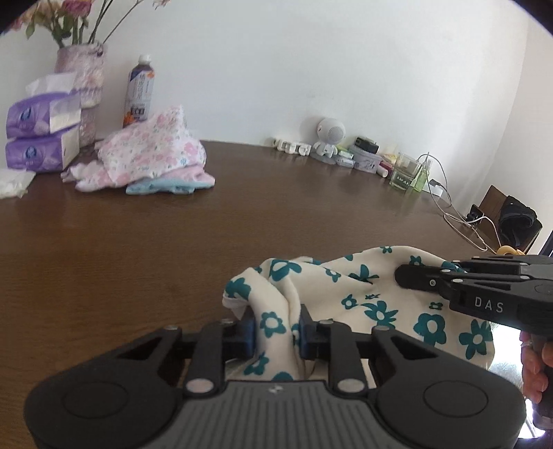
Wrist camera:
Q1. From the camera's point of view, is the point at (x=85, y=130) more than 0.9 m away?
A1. No

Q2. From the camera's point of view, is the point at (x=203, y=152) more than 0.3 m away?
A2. Yes

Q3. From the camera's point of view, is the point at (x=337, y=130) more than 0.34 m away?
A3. Yes

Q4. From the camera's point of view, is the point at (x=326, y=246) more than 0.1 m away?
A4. Yes

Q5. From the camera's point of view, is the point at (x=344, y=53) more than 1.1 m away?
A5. No

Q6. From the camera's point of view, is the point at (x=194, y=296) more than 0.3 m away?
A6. No

